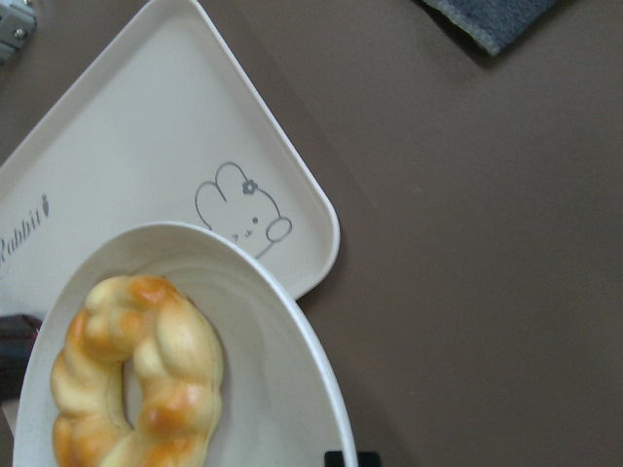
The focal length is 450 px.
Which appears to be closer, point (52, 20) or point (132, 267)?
point (132, 267)

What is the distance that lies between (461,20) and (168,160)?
19.7 centimetres

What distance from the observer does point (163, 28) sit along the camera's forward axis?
310 millimetres

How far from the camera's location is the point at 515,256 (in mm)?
224

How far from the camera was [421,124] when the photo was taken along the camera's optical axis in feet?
0.80

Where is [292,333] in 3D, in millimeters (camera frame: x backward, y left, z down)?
(-167, 8, 38)

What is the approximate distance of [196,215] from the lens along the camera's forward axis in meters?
0.29

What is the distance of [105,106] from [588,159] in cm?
30.9

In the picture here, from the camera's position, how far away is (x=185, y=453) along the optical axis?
0.18m

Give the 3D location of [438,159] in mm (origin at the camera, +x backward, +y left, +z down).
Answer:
(-240, -67, -39)

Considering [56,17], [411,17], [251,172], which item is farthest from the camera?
[56,17]

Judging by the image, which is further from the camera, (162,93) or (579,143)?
(162,93)

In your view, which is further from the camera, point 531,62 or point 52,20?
point 52,20

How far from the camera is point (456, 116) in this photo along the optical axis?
23.7 centimetres

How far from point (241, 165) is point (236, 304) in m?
0.12

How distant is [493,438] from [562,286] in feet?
0.27

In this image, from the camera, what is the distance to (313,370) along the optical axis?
15.6cm

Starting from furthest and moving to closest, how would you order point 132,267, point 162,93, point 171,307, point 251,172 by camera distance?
point 162,93 > point 251,172 > point 132,267 > point 171,307

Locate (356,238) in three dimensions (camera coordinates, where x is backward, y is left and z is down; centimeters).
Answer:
(-25.4, -2.5, 0.4)

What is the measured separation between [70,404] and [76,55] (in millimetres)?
265

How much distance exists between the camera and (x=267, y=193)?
10.80 inches

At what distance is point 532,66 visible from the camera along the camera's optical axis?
22.3 cm

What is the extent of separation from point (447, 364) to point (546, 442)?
0.184 ft
